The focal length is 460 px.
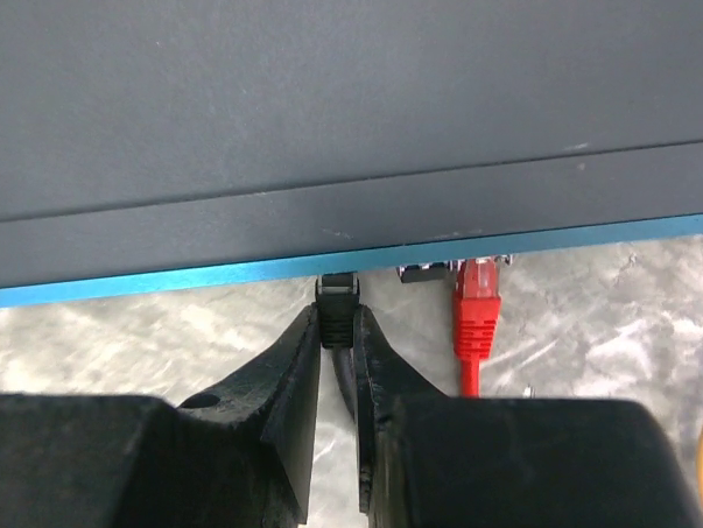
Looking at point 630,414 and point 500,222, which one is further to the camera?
point 500,222

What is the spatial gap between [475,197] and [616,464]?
7.5cm

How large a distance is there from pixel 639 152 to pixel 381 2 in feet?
0.203

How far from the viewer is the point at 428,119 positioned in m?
0.095

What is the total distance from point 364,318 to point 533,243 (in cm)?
5.0

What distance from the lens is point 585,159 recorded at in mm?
96

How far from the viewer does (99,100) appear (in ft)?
0.310

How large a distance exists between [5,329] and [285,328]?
97 mm

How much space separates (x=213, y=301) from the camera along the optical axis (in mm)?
154

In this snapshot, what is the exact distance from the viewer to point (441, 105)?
9.4cm

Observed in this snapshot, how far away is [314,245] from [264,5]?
4.9 centimetres

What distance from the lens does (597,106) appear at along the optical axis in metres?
0.093

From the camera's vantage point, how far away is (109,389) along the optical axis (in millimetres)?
165

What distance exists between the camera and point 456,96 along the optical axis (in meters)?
0.093

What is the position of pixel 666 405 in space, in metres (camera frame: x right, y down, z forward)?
(0.114, 0.051, 0.164)

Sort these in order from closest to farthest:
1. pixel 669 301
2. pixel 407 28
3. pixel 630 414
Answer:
1. pixel 630 414
2. pixel 407 28
3. pixel 669 301

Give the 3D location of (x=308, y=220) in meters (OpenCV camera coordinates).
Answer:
(-0.010, -0.010, 0.102)

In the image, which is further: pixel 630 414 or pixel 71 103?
pixel 71 103

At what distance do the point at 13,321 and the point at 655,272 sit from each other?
0.713ft

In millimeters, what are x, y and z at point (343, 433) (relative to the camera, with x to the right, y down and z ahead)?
(-3, 62, 169)

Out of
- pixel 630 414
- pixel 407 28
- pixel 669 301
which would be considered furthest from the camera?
pixel 669 301

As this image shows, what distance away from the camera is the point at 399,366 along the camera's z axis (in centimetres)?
9.5

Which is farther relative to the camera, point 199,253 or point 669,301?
point 669,301
